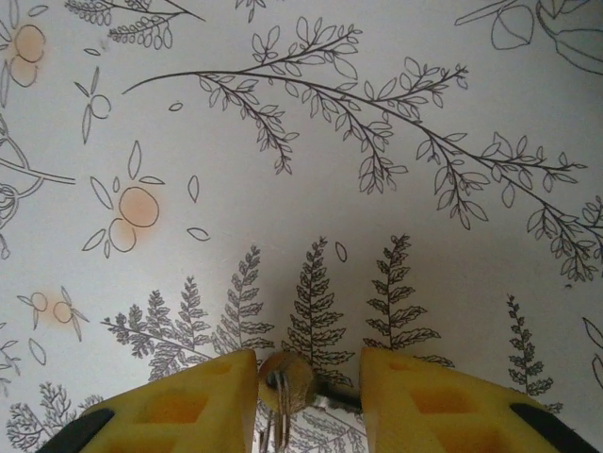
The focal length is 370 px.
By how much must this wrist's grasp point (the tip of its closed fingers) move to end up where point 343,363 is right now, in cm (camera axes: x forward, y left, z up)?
(0.2, -0.9, 0.0)

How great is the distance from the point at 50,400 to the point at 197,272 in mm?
70

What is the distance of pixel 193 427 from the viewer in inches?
2.35

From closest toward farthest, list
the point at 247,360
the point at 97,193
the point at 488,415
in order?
the point at 488,415 < the point at 247,360 < the point at 97,193

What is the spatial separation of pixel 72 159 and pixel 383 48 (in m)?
0.092

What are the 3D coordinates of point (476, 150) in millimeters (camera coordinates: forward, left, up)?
(84, -39, 17)

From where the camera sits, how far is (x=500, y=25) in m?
0.080

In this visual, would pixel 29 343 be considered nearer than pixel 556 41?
No

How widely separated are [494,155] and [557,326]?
0.042 meters

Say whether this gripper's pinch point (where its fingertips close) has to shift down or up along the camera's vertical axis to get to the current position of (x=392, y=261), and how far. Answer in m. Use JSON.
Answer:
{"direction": "up", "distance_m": 0.027}

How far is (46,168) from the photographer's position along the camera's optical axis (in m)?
0.109

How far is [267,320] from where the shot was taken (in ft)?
0.324

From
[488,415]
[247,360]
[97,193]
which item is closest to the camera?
[488,415]

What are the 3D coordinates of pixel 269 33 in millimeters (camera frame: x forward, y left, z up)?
(91, 9, 48)

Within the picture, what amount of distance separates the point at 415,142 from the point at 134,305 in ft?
0.294

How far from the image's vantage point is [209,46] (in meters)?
0.095

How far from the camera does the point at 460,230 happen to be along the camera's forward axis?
0.282 ft

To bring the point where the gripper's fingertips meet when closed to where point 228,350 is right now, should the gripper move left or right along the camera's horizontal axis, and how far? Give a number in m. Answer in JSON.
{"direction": "left", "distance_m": 0.022}

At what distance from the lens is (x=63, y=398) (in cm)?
11.6

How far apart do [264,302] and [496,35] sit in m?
0.084

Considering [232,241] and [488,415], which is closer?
[488,415]

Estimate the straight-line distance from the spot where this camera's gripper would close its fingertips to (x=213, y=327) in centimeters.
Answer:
2.9

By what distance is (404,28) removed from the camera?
0.084m

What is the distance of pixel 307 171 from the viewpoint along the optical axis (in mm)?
92

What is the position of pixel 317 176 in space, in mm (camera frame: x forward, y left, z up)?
(92, -3, 12)

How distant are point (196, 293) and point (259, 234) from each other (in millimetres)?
25

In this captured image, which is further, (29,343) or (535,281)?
(29,343)
